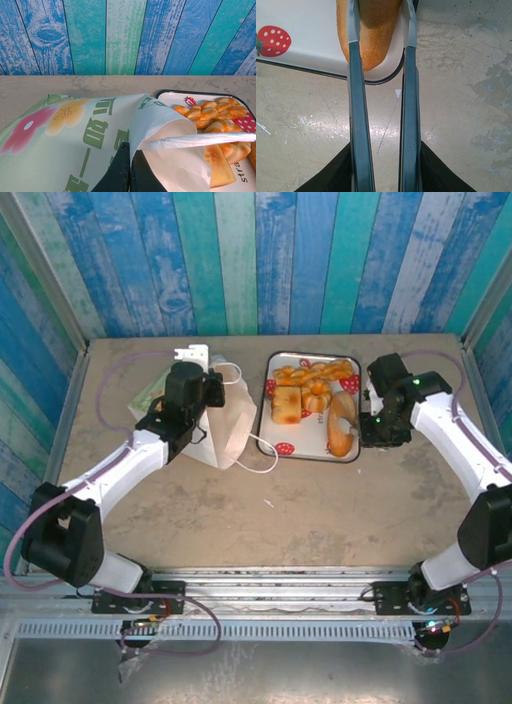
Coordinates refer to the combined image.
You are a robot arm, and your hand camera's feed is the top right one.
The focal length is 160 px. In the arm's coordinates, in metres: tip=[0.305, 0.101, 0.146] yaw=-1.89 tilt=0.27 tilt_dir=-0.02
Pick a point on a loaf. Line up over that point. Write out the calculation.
Loaf: at (376, 39)
Where the gripper would land: (386, 148)
Offset right in the image ≈ -0.016 m
Offset up in the image ≈ 0.072 m
Image right, in the arm's axes = (cos(yaw), sin(yaw)) = (cos(-1.89), sin(-1.89)) = (-0.314, -0.949)
Image up, in the arm's axes = (-sin(yaw), cos(yaw)) = (0.949, -0.314)
Move = offset right * image right + offset up * image up = -0.016 * (-0.314, -0.949) + 0.072 * (0.949, -0.314) = (0.073, -0.007) m
New position = tip + move = (0.305, 0.101) + (0.073, -0.007) = (0.378, 0.094) m
Length of the move = sqrt(0.073^2 + (-0.007)^2) = 0.073 m
Lined up before moving (within 0.02 m)? 0.073 >= 0.02, so no
